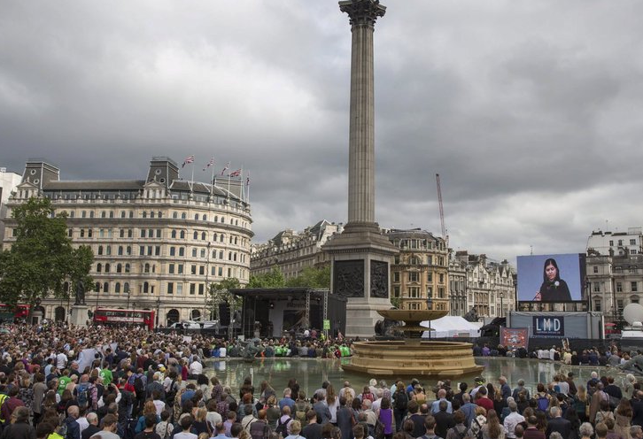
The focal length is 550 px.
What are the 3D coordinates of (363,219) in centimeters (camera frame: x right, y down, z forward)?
(383, 3, 4933)

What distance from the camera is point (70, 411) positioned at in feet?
33.8

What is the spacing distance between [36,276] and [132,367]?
5529cm

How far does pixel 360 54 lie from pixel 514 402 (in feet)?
149

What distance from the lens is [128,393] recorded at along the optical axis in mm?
13094

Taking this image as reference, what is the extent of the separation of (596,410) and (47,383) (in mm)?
12799

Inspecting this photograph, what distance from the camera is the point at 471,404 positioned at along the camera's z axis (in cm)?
1087

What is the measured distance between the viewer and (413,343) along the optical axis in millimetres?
23794

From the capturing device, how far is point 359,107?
50.8 m

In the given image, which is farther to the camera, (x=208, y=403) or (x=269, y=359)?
(x=269, y=359)

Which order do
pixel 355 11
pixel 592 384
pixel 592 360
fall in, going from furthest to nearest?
pixel 355 11 → pixel 592 360 → pixel 592 384

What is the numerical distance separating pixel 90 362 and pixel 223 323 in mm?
34957

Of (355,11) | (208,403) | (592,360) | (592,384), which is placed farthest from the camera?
(355,11)

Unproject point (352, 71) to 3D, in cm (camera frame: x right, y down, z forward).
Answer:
(302, -1406, 5178)

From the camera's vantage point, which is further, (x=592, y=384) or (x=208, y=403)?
(x=592, y=384)

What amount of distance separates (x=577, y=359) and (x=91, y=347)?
2583 cm

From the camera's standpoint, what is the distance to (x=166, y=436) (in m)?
10.1

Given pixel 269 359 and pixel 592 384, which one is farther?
pixel 269 359

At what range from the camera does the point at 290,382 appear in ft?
39.5

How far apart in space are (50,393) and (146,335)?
29.0 m

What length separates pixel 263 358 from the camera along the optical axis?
31.8 meters

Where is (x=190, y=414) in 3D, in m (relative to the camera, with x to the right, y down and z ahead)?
(-2.12, 3.20, 9.27)

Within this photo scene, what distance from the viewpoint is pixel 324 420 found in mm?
11110
